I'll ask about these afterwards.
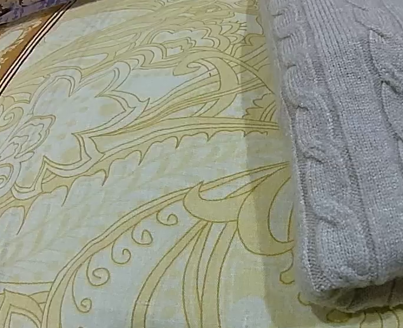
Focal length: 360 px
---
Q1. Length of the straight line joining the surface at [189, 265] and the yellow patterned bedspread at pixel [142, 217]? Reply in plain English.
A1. approx 0.027 m

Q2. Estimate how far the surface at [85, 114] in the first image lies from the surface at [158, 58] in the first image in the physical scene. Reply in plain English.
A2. ~0.051 m

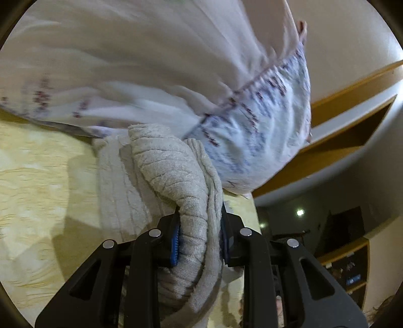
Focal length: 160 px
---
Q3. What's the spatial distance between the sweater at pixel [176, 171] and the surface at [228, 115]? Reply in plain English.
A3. Straight line: 0.198 m.

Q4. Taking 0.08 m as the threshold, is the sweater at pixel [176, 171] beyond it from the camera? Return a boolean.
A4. true

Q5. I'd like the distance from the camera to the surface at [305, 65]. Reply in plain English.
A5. That's 0.233 m.

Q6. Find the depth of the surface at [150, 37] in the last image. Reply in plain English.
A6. Close to 0.089 m.

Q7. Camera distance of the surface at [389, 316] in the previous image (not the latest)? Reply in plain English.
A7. Roughly 0.093 m from the viewpoint.

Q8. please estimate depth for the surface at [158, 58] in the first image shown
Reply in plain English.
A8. About 0.199 m.

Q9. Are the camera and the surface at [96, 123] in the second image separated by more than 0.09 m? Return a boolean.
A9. true

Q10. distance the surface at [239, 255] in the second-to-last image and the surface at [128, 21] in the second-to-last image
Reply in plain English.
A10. Close to 0.190 m.

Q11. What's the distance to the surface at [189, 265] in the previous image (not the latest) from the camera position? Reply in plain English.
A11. Its depth is about 0.118 m.

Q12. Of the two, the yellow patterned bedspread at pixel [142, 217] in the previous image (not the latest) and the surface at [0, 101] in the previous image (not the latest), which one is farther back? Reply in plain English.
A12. The surface at [0, 101] in the previous image (not the latest), I'd say.

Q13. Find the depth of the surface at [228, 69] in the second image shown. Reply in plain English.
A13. The surface at [228, 69] in the second image shown sits about 0.158 m away.

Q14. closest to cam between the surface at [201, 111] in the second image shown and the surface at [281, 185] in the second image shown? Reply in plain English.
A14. The surface at [201, 111] in the second image shown is closest.

